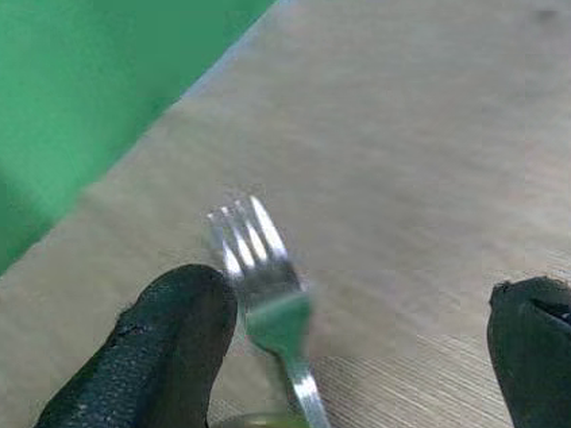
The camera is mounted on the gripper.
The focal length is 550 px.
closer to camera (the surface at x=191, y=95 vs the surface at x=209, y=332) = surface at x=209, y=332
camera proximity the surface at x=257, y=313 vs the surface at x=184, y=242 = surface at x=257, y=313
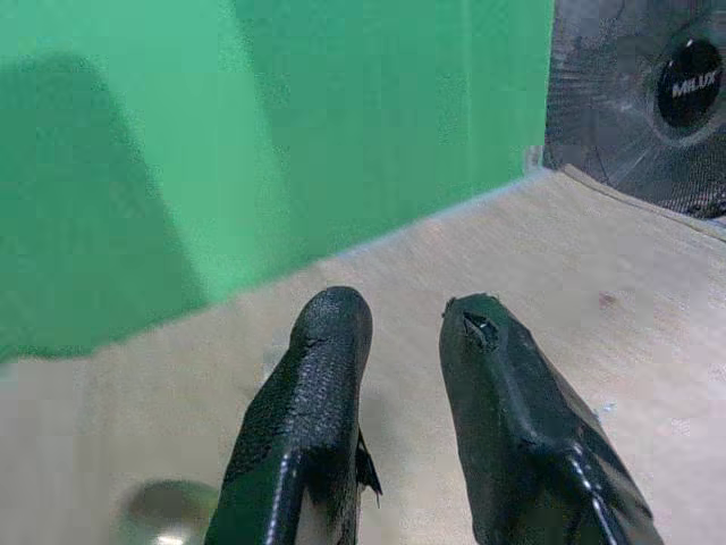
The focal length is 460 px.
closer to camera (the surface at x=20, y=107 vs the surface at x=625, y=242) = surface at x=20, y=107
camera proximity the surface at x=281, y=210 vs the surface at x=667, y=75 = surface at x=281, y=210
